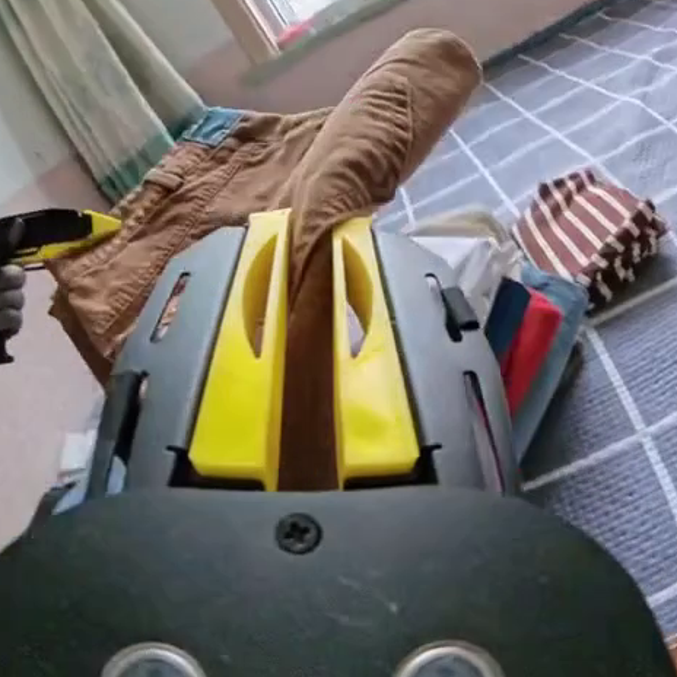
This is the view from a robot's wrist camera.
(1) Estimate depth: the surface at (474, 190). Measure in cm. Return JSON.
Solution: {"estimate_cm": 83.0}
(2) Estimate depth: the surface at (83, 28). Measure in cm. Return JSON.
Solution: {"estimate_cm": 93.1}
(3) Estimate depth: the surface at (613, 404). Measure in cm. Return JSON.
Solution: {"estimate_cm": 42.9}
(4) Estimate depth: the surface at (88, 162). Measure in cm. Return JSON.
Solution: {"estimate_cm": 128.2}
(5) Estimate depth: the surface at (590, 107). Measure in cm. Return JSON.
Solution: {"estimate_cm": 77.9}
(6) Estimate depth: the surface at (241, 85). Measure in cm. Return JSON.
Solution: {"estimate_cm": 130.7}
